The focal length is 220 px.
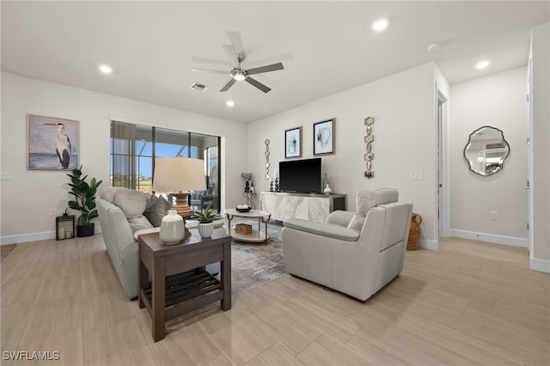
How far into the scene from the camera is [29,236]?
3.77m

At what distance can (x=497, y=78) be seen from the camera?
362 centimetres

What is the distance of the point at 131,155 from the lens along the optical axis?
496 cm

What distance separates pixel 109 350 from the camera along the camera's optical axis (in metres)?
1.35

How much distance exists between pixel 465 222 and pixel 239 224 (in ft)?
12.9

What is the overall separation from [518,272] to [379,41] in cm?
309

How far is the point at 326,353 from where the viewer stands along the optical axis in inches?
52.7

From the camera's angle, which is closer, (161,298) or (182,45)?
(161,298)

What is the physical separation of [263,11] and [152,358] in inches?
118

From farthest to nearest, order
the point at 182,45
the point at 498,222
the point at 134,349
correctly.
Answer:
the point at 498,222 → the point at 182,45 → the point at 134,349

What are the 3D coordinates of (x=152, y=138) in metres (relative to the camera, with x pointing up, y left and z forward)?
(1.05, 2.89, 5.30)

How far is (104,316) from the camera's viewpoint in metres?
1.70

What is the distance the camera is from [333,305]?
1847mm

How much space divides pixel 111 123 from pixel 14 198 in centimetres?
197

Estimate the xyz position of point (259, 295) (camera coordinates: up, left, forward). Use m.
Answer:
(-1.01, 0.13, 2.01)

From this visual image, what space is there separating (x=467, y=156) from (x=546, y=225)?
68.3 inches

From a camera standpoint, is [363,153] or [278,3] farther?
[363,153]

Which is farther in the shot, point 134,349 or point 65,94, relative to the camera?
point 65,94

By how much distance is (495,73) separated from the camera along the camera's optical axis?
3.63 meters

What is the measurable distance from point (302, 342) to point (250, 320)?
16.4 inches

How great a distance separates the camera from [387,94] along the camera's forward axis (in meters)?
3.75

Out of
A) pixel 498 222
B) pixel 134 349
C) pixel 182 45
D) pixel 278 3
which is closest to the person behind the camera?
pixel 134 349

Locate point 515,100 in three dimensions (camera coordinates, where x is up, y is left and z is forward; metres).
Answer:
(1.29, -3.73, 3.49)
